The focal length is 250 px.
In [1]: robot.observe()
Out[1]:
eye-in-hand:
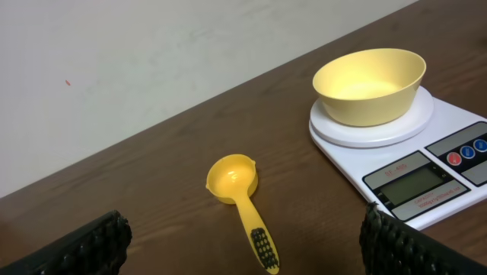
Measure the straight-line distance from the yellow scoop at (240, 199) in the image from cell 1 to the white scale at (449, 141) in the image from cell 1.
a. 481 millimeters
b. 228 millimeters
b
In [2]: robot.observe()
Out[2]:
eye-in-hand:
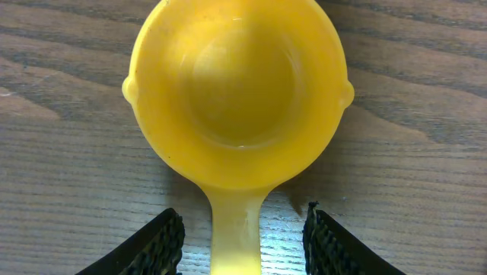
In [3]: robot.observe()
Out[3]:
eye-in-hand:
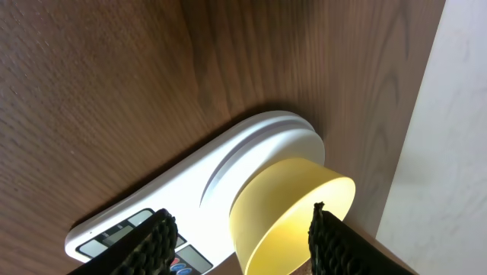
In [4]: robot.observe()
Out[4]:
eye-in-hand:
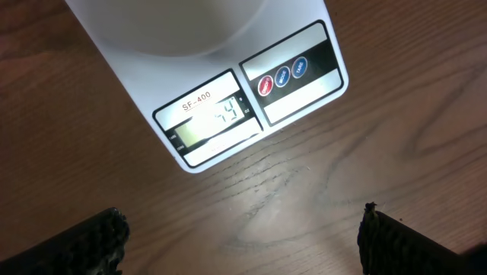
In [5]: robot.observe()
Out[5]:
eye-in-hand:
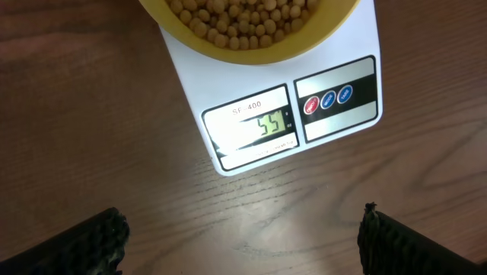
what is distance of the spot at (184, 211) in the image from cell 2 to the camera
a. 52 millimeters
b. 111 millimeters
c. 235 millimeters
b
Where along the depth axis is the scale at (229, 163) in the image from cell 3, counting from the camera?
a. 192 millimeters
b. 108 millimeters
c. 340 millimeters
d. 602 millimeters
a
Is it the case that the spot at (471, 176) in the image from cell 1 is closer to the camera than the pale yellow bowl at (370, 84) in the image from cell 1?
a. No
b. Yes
b
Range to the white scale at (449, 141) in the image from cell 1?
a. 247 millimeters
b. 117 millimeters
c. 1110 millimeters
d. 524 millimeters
a
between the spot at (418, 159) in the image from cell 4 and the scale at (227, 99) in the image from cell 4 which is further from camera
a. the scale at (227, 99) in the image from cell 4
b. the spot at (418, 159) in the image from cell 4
b
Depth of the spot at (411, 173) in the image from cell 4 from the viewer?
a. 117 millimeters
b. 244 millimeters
b
